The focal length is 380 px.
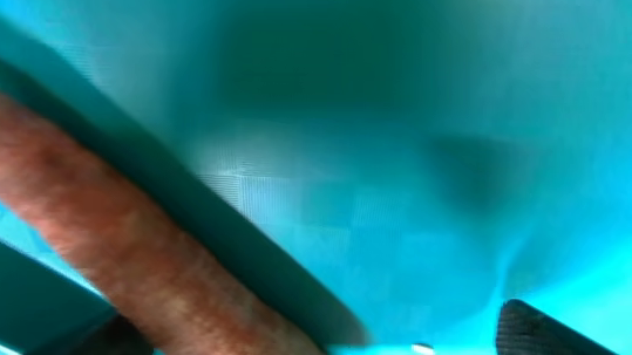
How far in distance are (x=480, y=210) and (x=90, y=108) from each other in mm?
84

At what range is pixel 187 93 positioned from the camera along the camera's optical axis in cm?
7.3

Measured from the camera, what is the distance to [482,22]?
6.5cm

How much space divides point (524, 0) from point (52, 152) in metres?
0.087

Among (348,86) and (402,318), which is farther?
(402,318)

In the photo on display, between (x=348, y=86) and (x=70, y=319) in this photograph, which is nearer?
(x=348, y=86)

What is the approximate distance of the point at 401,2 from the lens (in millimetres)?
64

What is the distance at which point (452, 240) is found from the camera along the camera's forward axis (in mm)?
90

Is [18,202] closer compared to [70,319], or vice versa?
[18,202]

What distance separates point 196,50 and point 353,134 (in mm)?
33

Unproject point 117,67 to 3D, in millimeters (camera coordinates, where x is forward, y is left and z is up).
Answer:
(71, 36, 20)

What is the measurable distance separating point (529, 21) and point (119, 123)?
0.078 m

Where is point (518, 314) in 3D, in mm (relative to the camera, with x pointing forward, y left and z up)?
(85, -46, -31)

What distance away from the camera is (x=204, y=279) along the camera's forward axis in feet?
0.257

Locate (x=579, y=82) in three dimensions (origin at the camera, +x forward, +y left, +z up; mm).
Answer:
(69, -49, 18)

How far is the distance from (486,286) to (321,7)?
78 millimetres

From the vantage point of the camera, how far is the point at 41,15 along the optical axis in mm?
66

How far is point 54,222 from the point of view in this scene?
68 mm

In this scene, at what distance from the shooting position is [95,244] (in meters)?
0.069

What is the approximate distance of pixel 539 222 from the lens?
87 mm

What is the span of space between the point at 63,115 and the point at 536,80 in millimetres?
91
